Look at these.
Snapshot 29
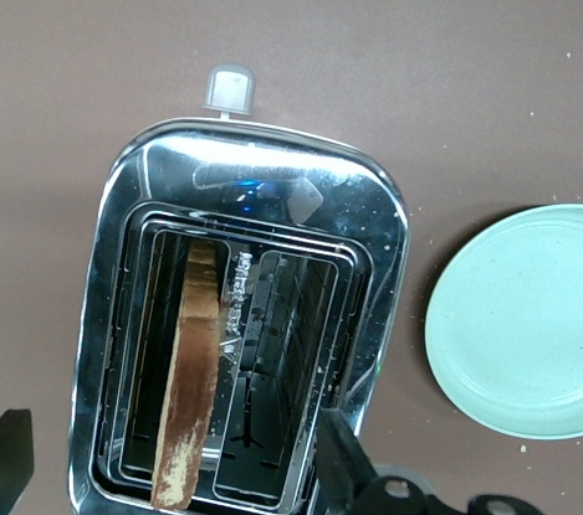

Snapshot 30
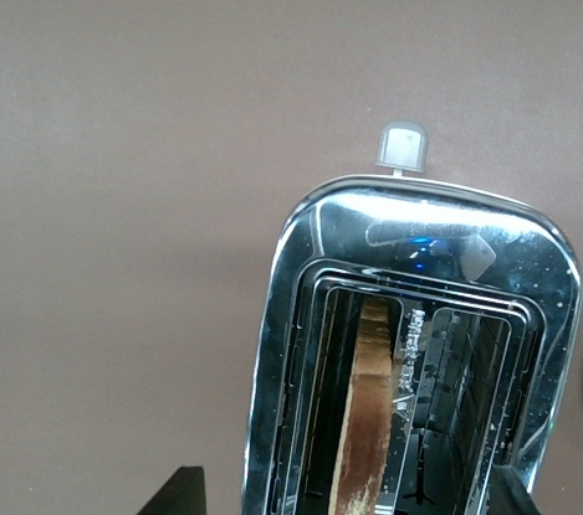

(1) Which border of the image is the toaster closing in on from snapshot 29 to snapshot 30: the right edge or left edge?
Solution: right edge
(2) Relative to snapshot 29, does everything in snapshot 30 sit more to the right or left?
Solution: right
